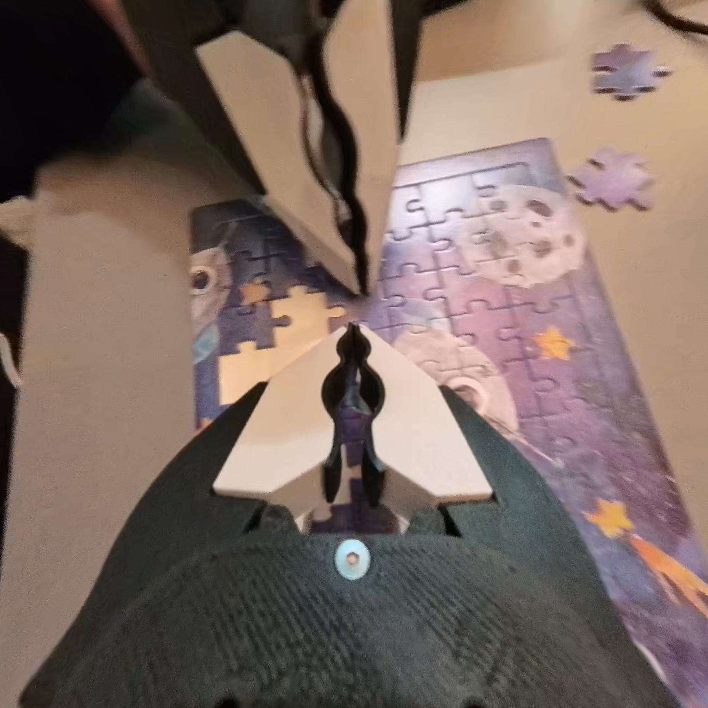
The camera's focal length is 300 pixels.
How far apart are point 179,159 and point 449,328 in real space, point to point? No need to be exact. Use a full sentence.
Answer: The real-world distance between point 179,159 and point 449,328 is approximately 8 inches.
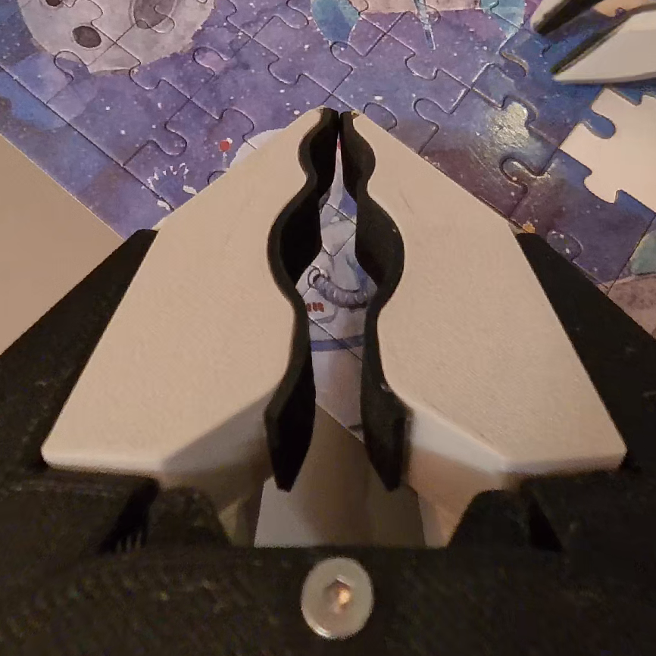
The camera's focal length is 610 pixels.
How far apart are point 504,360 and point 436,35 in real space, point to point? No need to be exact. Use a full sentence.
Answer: The real-world distance between point 504,360 and point 436,35 is approximately 5 inches.
